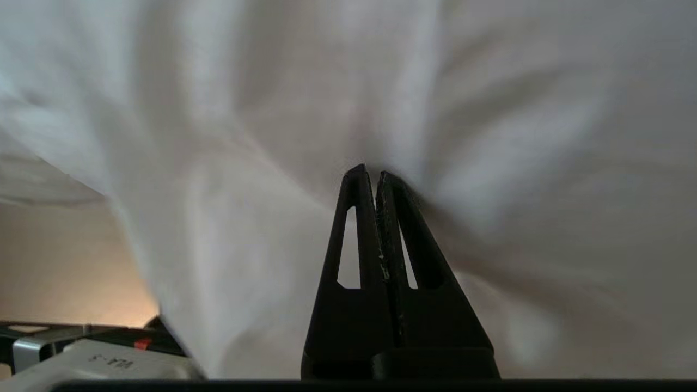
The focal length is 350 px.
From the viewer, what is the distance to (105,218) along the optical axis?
112.0 centimetres

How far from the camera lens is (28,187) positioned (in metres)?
0.400
